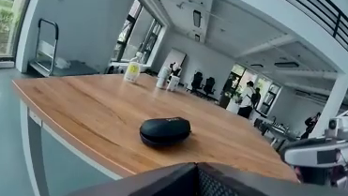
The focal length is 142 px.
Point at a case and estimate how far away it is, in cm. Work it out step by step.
Pixel: (164, 129)
Endpoints: (165, 118), (166, 145)
Span in pixels = √((166 − 165)² + (145 − 118)²) = 27 px
True span ≈ 6.5 cm
Distance = focal length × true span ÷ span in pixels = 142 × 6.5 ÷ 27 = 34.2 cm
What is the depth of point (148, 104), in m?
0.530
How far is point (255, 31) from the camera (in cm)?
300.9
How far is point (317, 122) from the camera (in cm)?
227.9
